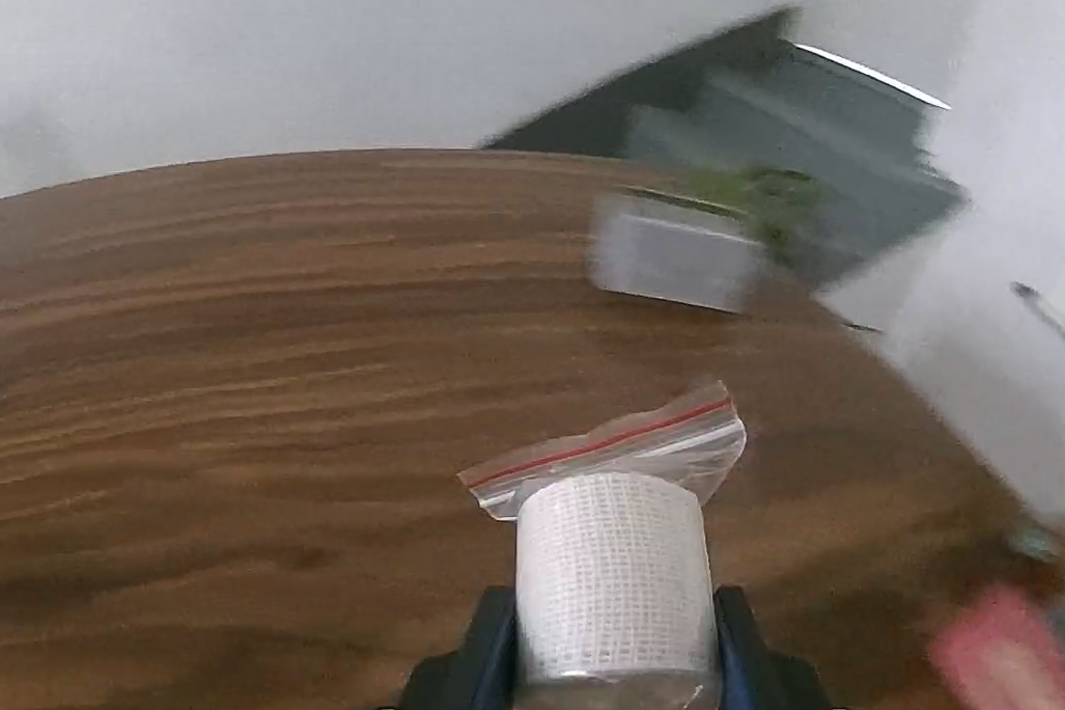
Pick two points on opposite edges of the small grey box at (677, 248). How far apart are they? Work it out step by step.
Real size: about 13.0 cm
Opposite edges: (594, 234), (762, 263)
Size in pixels = sqrt((762 - 594)^2 + (263 - 234)^2) = 170 px
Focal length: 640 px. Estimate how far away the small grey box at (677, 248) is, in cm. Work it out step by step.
Distance from the camera = focal length * real size / size in pixels = 640 * 13.0 / 170 = 48.9 cm
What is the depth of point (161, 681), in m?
0.18
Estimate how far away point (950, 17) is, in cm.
120.1
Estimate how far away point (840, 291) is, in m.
1.35
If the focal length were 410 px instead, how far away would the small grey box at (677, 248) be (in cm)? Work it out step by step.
Distance from the camera = focal length * real size / size in pixels = 410 * 13.0 / 170 = 31.4 cm
